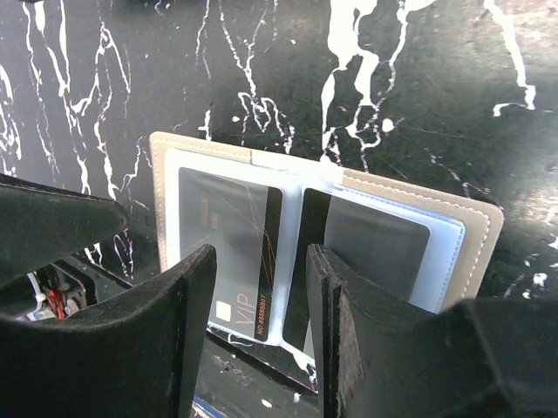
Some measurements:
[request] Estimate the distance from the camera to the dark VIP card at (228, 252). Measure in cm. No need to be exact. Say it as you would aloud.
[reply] seventeen centimetres
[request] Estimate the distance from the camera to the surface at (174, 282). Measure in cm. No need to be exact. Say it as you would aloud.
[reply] ten centimetres
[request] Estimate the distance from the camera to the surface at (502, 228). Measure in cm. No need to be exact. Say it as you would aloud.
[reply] eleven centimetres
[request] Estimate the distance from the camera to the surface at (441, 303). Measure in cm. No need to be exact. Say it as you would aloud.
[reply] thirteen centimetres
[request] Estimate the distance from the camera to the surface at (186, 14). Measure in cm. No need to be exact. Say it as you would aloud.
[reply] sixteen centimetres
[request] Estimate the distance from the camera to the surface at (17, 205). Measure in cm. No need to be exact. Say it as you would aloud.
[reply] fourteen centimetres
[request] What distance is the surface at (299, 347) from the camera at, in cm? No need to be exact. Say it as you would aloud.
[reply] seventeen centimetres
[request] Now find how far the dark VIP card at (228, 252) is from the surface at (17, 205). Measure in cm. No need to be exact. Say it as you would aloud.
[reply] nine centimetres
